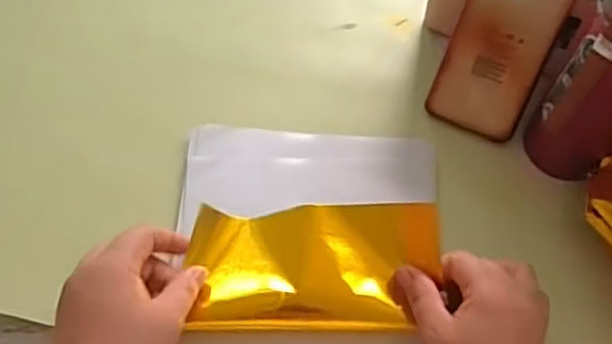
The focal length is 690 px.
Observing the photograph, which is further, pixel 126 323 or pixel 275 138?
pixel 275 138

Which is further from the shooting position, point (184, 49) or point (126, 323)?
point (184, 49)

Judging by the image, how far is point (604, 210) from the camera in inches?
19.42

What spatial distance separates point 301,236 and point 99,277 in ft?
0.483

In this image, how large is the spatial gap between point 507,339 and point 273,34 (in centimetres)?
35.1

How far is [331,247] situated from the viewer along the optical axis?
487 mm

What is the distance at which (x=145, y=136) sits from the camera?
0.595m

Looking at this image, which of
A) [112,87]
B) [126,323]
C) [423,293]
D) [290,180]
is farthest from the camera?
[112,87]

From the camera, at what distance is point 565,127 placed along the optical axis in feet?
1.589

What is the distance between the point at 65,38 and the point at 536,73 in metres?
0.404

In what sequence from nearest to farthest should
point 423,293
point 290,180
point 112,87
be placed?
point 423,293
point 290,180
point 112,87

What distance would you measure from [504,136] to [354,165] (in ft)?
0.413

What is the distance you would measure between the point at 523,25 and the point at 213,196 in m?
0.270

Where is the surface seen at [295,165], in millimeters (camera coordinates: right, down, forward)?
(-8, -5, 542)

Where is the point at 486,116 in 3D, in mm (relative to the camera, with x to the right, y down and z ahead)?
(146, -45, 551)

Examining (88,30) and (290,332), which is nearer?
(290,332)

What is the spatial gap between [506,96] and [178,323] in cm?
30.6

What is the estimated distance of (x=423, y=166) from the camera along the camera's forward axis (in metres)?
0.541

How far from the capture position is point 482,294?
42.8 cm

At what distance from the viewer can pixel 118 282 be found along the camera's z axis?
1.329 feet

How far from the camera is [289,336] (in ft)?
1.499

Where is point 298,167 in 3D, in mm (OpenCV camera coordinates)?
(-6, -3, 542)

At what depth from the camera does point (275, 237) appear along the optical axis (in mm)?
492
